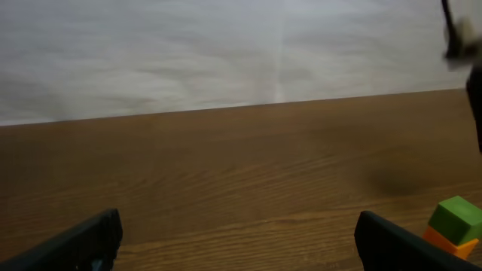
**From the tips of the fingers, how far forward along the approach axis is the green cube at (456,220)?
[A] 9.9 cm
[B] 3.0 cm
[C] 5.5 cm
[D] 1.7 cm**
A

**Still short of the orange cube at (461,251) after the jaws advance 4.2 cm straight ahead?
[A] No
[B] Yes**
B

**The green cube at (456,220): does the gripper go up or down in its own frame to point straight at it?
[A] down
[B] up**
A

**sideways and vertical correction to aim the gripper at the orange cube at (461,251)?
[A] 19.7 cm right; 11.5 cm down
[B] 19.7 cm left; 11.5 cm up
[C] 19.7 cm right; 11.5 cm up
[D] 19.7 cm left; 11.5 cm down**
A

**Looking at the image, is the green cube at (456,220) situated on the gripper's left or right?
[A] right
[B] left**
A

